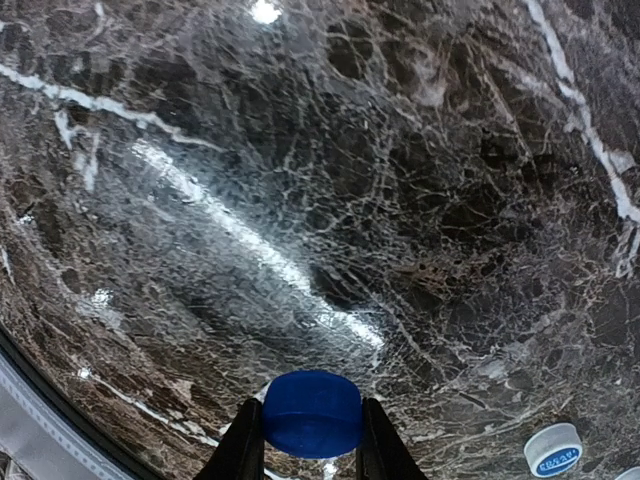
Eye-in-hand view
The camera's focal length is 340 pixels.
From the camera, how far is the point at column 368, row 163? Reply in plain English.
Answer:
Along the camera's viewing axis, the point at column 368, row 163 is 10.6 cm out.
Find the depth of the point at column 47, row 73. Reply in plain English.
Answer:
The point at column 47, row 73 appears at a camera distance of 11.7 cm.
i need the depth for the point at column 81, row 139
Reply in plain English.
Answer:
The range from the camera to the point at column 81, row 139 is 12.5 cm.
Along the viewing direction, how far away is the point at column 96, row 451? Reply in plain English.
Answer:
The distance from the camera to the point at column 96, row 451 is 22.9 cm.
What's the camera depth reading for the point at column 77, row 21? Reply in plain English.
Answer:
In camera coordinates, the point at column 77, row 21 has a depth of 10.6 cm.
